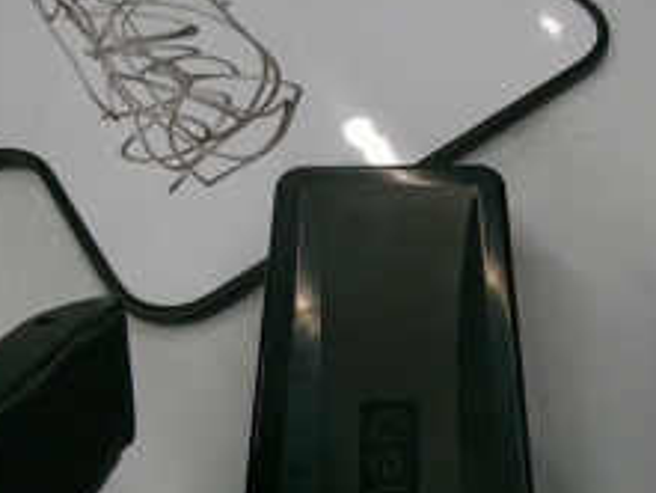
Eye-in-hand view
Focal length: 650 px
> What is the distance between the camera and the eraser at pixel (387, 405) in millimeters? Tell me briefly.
112mm or so.
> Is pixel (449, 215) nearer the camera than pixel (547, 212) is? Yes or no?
yes
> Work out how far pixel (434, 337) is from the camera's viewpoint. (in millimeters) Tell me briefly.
118mm, roughly.
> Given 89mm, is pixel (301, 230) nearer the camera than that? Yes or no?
no
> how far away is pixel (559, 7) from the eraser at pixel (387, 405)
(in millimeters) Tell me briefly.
Roughly 143mm in a straight line.
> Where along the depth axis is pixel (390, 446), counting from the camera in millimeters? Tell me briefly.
Roughly 109mm.
